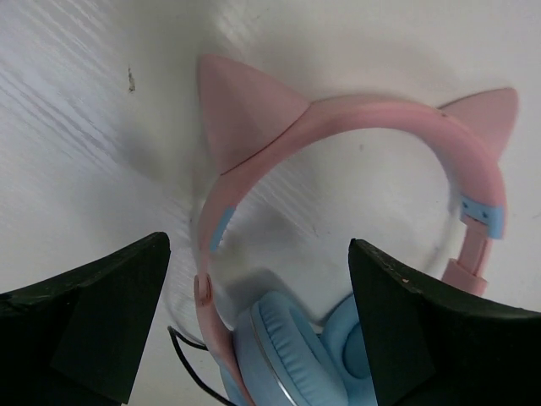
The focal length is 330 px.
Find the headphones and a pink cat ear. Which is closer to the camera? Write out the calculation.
Headphones: pixel (275, 363), depth ≈ 16.6 cm
Pink cat ear: pixel (248, 107), depth ≈ 14.3 cm
Compare the depths: 14.3 < 16.6
Closer to the camera: pink cat ear
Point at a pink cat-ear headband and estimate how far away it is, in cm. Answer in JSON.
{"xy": [259, 122], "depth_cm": 14.6}
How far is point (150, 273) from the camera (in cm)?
13.2
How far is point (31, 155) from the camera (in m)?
0.14
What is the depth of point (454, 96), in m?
0.17
